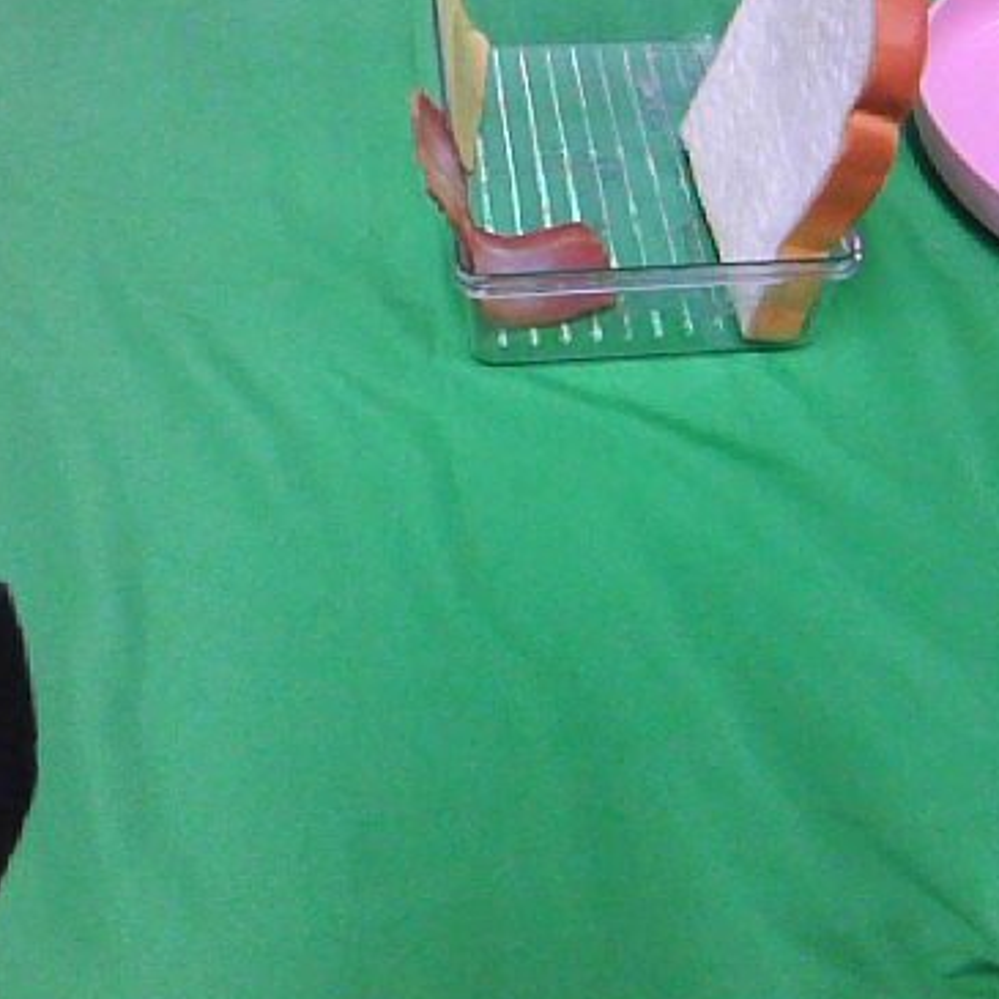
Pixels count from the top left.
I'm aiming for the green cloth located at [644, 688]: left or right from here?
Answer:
Right.
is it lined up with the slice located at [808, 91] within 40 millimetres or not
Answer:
No.
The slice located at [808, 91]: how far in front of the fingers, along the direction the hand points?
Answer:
32.5 centimetres.
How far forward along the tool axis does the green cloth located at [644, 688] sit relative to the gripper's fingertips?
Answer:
22.3 centimetres.
